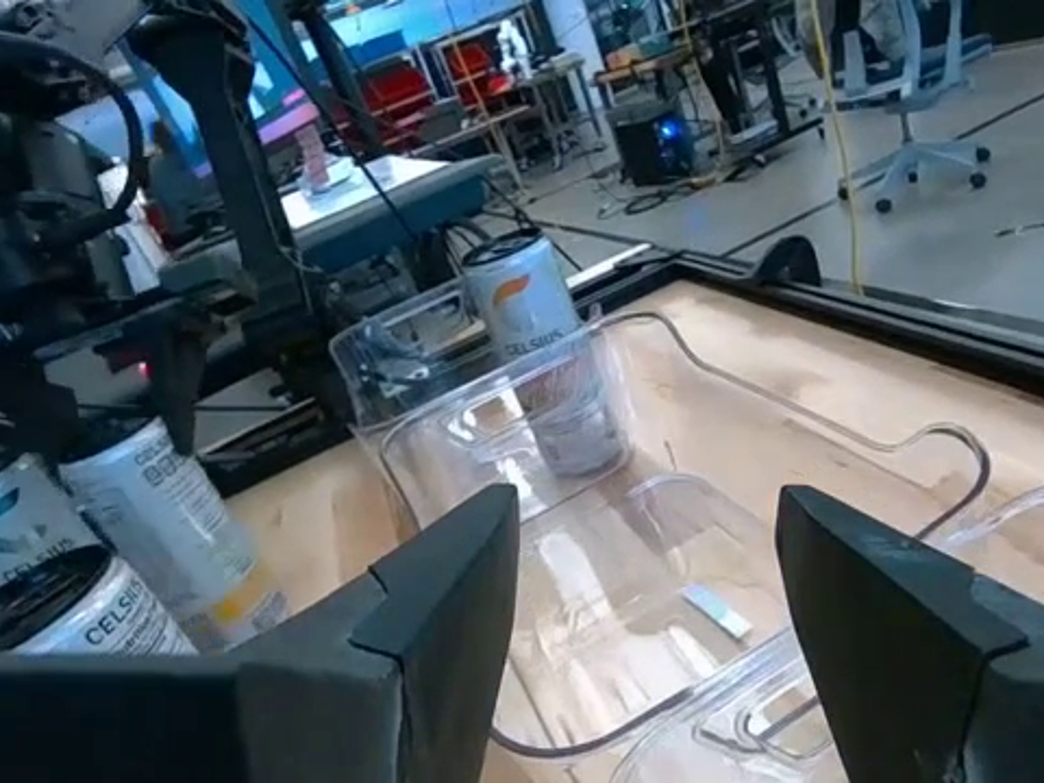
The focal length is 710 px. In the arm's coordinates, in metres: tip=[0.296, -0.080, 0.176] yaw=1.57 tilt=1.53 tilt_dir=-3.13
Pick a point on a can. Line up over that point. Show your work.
Can: at (144, 490)
Where the gripper would land: below the picture
Error right in the picture ~ -0.273 m
Error up in the picture ~ 0.232 m
Picture right, in the arm's axes = (cos(yaw), sin(yaw)) = (cos(1.57), sin(1.57)) = (0.001, 1.000)
Picture up, in the arm's axes = (-sin(yaw), cos(yaw)) = (-1.000, 0.001)
Move = error right * picture right + error up * picture up = -0.273 * (0.001, 1.000) + 0.232 * (-1.000, 0.001) = (-0.232, -0.273) m
Goal = tip + move = (0.296, -0.080) + (-0.232, -0.273) = (0.064, -0.353) m
Distance to move = sqrt((-0.232)**2 + (-0.273)**2) = 0.358 m
Already lined up (within 0.02 m)? 0.358 >= 0.02, so no
